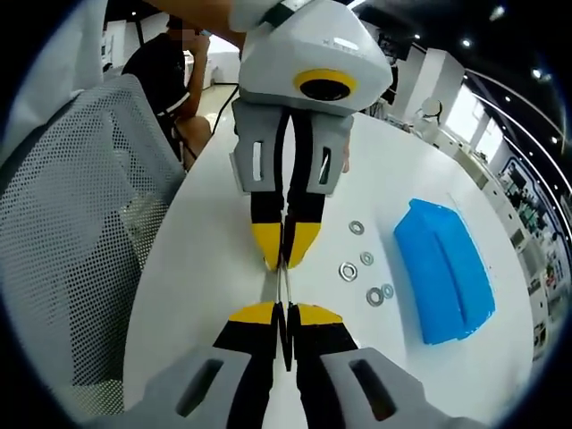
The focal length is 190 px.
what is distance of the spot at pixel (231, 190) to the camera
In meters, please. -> 0.209m.
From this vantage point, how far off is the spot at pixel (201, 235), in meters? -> 0.164m.
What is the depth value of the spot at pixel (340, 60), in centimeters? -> 5.2cm.
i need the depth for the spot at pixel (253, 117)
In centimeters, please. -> 10.4cm.
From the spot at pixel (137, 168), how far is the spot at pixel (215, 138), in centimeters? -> 15.2cm.
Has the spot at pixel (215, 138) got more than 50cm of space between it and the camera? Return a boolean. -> False
